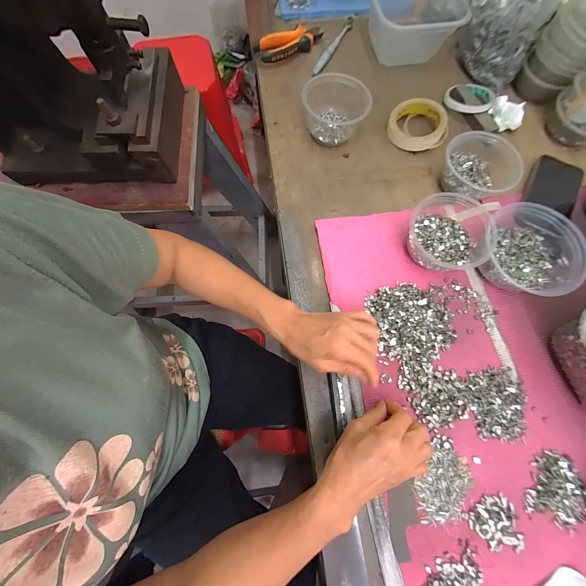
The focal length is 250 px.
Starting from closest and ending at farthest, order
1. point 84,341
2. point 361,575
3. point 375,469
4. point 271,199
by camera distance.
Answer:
1. point 84,341
2. point 375,469
3. point 361,575
4. point 271,199

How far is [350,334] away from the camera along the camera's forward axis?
291 mm

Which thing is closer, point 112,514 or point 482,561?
point 112,514

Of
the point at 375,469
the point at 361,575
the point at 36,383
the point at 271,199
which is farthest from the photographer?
the point at 271,199

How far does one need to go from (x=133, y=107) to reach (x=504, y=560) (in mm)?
804

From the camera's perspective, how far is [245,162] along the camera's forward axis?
1.181 m

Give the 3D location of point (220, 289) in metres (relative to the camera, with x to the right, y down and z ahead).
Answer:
(-0.099, -0.005, 0.338)

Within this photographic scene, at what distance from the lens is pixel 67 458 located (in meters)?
0.188

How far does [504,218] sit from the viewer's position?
1.316 ft

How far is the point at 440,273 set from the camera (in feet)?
1.275

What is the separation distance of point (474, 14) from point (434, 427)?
0.712 meters

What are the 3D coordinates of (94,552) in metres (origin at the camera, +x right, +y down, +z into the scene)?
(-0.167, 0.218, 0.208)

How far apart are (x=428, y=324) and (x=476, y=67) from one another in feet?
1.789

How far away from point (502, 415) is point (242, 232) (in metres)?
1.073

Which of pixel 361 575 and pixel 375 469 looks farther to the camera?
pixel 361 575

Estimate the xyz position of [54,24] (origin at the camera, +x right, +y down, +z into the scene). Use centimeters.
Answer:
(-27.7, -31.1, 28.7)

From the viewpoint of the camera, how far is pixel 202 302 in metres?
0.946

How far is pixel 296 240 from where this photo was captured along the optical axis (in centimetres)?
41.4

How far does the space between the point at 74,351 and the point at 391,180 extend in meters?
0.496

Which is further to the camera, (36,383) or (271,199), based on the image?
(271,199)

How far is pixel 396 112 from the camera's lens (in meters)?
0.454

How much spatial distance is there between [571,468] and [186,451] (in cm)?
53.2

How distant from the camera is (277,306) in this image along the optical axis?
1.077 feet
